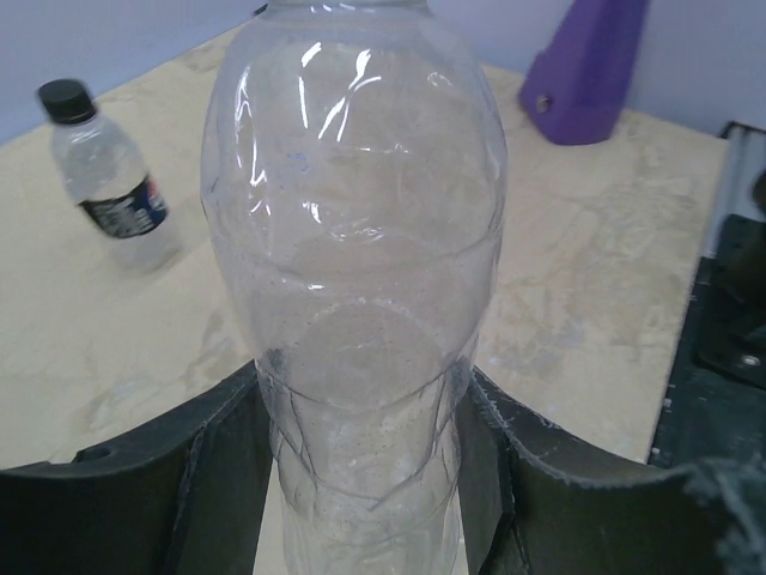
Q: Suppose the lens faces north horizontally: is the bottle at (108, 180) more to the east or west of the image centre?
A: west
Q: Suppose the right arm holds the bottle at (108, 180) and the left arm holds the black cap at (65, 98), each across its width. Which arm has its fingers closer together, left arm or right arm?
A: left arm
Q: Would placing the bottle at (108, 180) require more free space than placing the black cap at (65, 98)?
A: yes
